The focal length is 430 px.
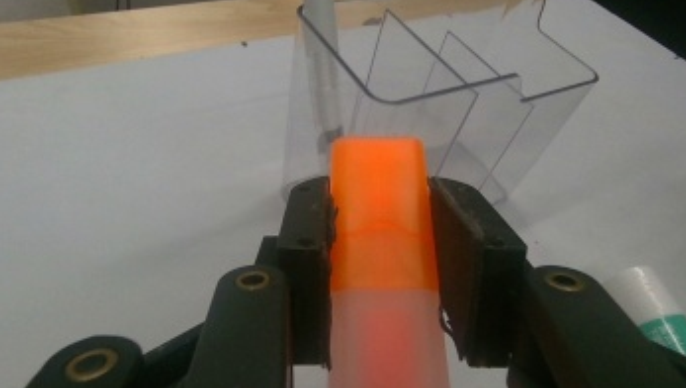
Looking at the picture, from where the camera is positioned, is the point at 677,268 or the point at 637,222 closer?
the point at 677,268

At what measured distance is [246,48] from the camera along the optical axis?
12.36 inches

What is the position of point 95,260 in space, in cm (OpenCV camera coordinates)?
(-11.1, 3.0, 18.9)

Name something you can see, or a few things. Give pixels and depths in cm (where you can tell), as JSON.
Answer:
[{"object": "orange highlighter", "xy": [382, 268], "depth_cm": 8.1}, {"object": "clear organizer", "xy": [469, 90]}, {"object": "table", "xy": [66, 198], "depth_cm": 20.7}]

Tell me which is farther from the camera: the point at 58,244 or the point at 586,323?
the point at 58,244

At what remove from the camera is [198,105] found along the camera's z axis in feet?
0.876

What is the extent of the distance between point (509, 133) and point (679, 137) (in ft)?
0.796

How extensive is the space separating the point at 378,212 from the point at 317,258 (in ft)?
0.066

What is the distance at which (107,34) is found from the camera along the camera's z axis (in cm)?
33.1

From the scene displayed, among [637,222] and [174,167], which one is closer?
[174,167]

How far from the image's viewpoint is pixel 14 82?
252 mm

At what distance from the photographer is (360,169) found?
9.3 cm

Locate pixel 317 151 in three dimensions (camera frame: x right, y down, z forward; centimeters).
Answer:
(-1.1, -1.8, 18.5)

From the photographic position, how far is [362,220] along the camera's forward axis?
0.086m

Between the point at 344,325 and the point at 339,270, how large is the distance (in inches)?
0.43

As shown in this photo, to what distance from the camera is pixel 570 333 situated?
59mm

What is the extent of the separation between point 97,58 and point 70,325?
21.8 cm

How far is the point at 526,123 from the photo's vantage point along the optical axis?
0.619ft
